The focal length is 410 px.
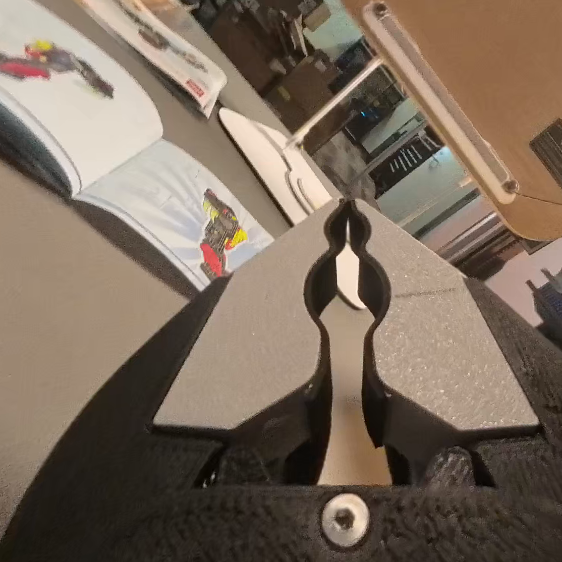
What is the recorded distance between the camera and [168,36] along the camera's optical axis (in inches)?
14.42

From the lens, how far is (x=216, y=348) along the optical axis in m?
0.083

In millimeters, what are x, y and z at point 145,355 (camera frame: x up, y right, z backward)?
(-13, -24, -85)

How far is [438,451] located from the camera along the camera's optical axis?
0.217 feet

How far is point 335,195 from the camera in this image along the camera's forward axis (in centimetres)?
53.2

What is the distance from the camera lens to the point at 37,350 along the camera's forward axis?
138mm

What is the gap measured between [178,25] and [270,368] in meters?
0.478

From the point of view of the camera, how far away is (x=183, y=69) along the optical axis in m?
0.339

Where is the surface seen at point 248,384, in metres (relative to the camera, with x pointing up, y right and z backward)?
(-0.017, -0.004, -0.076)

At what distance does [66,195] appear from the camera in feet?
0.587

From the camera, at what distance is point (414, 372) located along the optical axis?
0.238ft

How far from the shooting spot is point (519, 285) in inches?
159.87

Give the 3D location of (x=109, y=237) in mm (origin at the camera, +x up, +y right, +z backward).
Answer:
(20, -69, -186)
